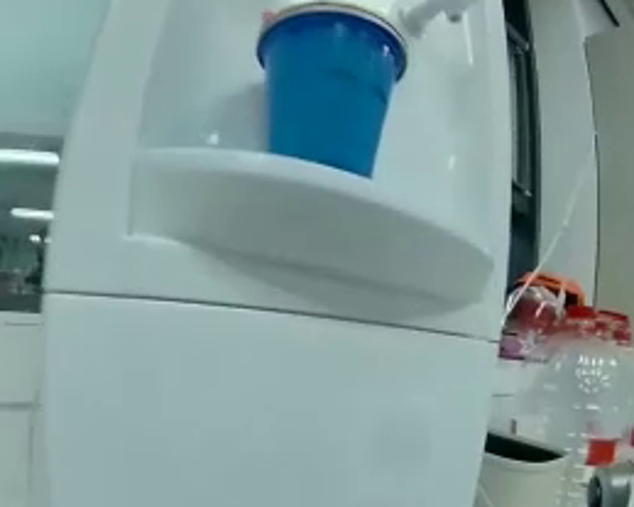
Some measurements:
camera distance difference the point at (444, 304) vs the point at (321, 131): 2.4 in.
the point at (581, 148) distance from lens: 54.4 in.
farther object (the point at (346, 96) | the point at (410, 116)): The point at (410, 116).
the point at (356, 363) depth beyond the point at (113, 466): 2.7 in.
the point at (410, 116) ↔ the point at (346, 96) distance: 5.1 in.
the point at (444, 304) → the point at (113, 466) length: 8.0 in.
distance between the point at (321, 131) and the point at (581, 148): 65.2 in.
